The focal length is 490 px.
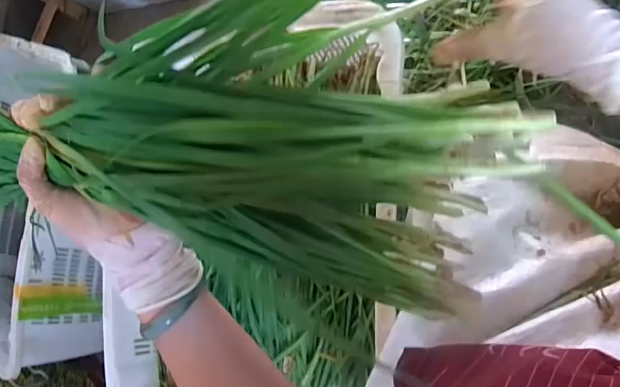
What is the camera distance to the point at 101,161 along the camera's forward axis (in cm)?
25.3

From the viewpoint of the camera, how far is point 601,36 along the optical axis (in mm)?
208

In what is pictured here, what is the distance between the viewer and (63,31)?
1.303m

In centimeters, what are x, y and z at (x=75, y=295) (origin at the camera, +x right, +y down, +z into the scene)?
(-51.8, 23.0, 96.0)

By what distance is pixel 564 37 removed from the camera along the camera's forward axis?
8.53 inches

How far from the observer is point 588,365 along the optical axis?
25.1 centimetres

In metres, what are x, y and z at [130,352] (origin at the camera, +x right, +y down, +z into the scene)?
(-0.302, 0.257, 0.727)

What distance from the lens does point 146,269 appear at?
0.312 meters

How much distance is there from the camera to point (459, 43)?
0.887 feet

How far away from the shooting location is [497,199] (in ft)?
1.436

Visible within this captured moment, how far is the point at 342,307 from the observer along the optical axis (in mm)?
670
